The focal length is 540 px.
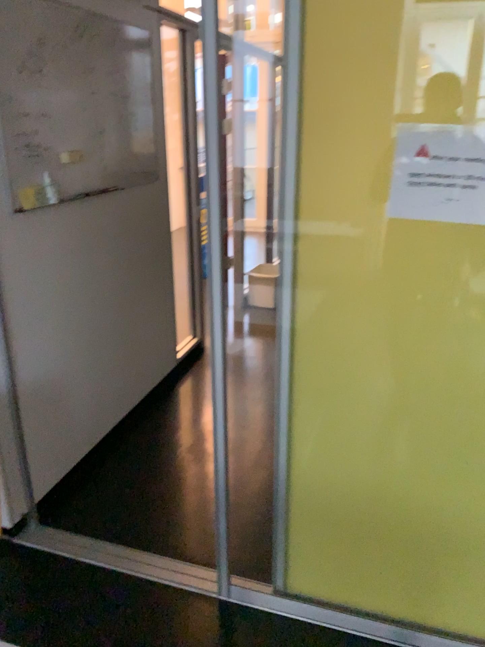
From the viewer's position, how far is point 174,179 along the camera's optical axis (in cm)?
333

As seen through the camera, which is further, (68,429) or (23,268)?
(68,429)

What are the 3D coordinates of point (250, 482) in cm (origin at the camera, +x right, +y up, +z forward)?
(4, -78, 254)

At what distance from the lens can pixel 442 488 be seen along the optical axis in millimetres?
1603

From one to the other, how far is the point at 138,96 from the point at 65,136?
0.71 m

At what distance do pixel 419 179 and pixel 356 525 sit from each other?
1092mm

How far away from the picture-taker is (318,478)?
1.72 metres

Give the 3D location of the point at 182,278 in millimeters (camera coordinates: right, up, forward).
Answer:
(-399, 257, 3617)

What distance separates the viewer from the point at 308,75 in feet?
4.41

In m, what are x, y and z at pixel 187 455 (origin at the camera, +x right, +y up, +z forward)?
(-0.28, -0.70, 2.75)

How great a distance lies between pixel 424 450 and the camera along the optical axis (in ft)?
5.18

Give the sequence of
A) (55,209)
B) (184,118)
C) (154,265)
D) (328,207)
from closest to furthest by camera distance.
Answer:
(328,207) → (55,209) → (154,265) → (184,118)

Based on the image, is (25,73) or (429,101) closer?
(429,101)

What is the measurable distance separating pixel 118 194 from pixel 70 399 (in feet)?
3.37

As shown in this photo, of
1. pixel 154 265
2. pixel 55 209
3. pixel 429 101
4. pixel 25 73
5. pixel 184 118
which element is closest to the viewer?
pixel 429 101

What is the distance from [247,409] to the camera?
315 cm

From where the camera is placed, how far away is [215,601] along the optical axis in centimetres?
192

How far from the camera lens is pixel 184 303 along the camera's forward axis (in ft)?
12.1

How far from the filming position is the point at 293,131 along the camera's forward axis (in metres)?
1.40

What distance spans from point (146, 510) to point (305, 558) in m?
0.81

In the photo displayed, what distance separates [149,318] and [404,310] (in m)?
1.99

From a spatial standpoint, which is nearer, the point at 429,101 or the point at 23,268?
the point at 429,101

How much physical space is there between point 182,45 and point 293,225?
7.04ft
